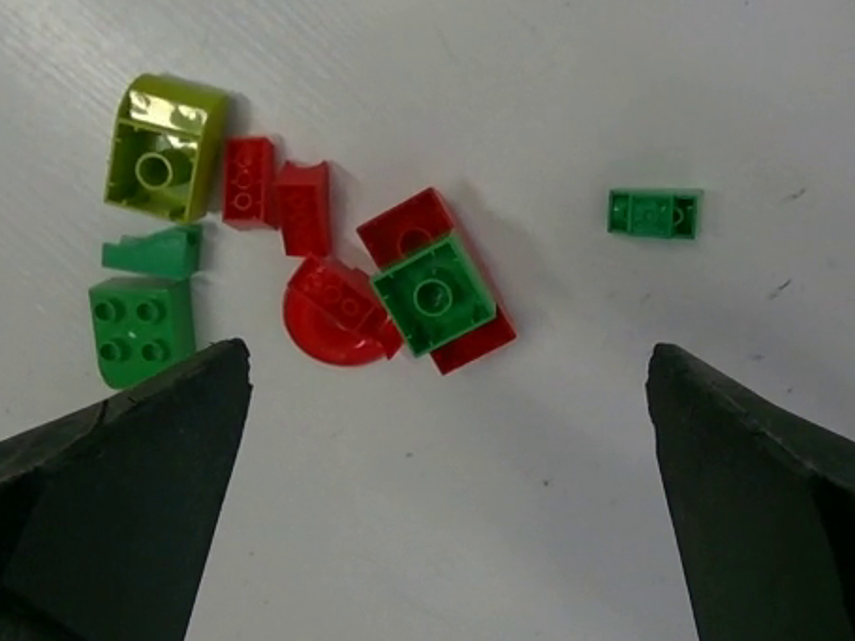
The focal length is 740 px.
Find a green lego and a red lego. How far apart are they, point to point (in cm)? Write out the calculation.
Green lego: pixel (170, 121), depth ≈ 26.0 cm
Red lego: pixel (250, 158), depth ≈ 27.0 cm
Difference across the image ≈ 2.8 cm
Depth difference = 27.0 - 26.0 = 1.0 cm
Distance = sqrt(difference across the image^2 + depth difference^2) = sqrt(2.8^2 + 1.0^2) = 3.0 cm
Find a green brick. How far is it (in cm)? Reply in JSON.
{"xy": [141, 312], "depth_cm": 27.8}
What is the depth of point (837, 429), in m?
0.298
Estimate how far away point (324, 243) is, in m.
0.277
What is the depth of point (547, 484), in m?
0.309
